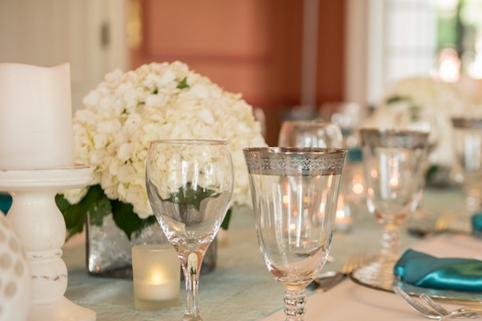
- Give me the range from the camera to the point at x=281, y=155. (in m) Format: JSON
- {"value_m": 1.163}
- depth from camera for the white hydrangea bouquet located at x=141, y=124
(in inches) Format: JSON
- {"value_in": 55.0}
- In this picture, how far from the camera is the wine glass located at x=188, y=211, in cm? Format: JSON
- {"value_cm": 119.4}
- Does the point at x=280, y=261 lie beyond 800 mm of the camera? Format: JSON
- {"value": true}
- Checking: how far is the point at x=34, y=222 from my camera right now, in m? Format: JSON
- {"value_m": 1.229}
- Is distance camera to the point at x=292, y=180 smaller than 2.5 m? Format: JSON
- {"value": true}
